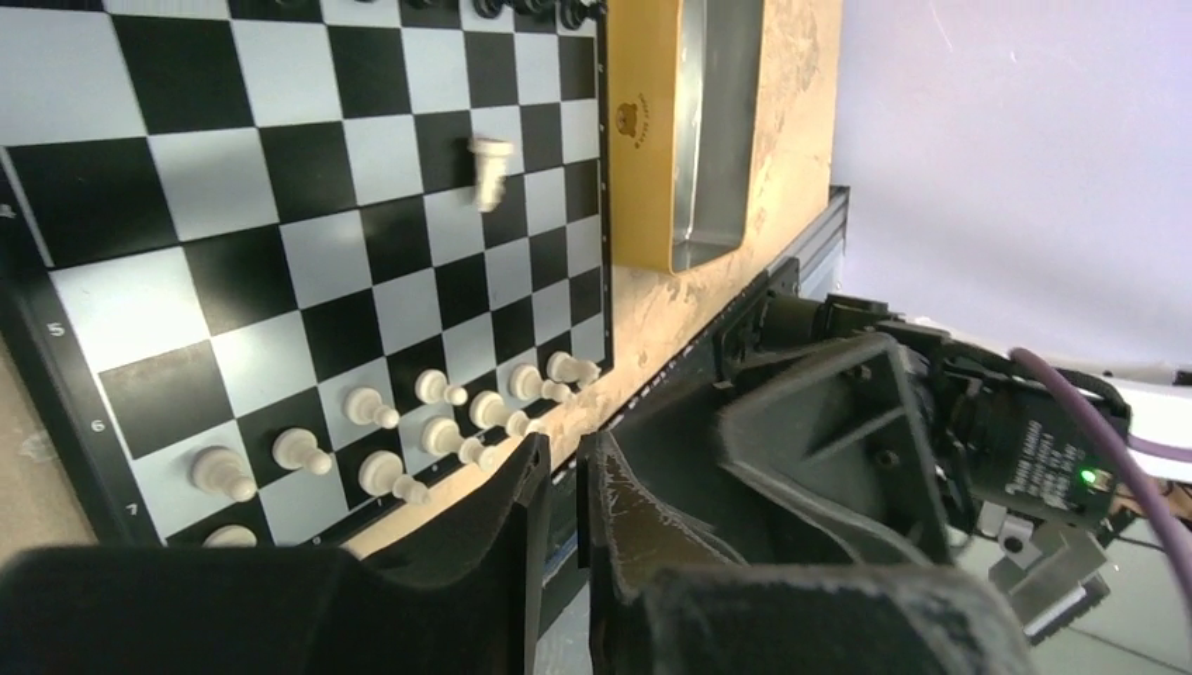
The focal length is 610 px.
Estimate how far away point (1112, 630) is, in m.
2.628
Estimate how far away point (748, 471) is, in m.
0.149
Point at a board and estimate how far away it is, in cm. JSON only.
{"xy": [259, 263], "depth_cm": 20.8}
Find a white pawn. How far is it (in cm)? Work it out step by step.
Pixel: (366, 408)
Edge pixels: (344, 404), (395, 410)
Apparent size = sqrt((395 - 344)^2 + (410 - 404)^2) = 51 px
True size: about 2.1 cm
Depth = focal length * true size / apparent size = 610 * 2.1 / 51 = 25.1 cm
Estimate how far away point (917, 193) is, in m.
0.761
